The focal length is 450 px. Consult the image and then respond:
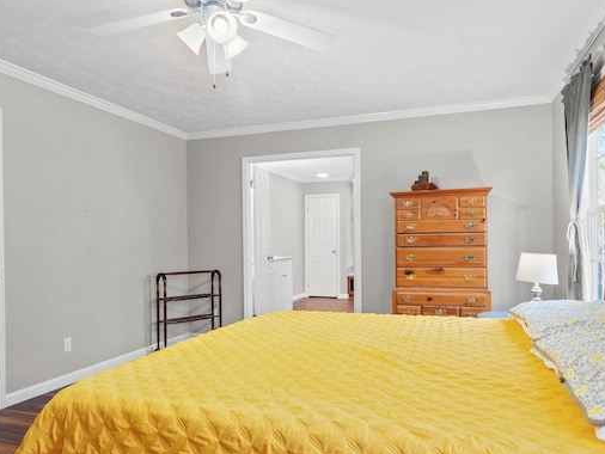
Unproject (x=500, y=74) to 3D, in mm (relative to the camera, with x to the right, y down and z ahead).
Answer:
(1541, -1184, 3549)

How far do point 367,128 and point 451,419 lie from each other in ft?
12.3

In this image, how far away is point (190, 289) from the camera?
17.1 ft

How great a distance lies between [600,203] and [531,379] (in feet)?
6.45

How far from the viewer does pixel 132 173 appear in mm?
4463

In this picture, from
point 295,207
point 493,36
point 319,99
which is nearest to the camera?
point 493,36

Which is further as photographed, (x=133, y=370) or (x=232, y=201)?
(x=232, y=201)

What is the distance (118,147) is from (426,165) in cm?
298

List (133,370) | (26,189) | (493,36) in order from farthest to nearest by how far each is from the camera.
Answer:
1. (26,189)
2. (493,36)
3. (133,370)

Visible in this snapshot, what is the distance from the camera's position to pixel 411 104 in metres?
4.27

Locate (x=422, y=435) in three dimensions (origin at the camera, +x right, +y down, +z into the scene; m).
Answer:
(0.32, 0.56, 1.18)

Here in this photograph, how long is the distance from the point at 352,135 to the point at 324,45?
2.32 m

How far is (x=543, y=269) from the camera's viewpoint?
3.31 meters

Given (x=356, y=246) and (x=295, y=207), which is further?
(x=295, y=207)

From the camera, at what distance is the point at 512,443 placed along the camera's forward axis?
112 cm

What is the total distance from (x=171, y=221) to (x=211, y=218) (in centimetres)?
45

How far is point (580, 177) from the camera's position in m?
3.01

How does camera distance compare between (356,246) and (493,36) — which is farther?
(356,246)

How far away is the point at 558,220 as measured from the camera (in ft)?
12.9

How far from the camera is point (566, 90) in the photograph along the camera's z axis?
3.30 m

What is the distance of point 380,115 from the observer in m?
4.55

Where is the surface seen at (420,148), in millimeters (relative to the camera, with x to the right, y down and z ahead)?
(1163, -770, 4467)

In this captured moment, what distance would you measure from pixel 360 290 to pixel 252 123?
6.93 ft
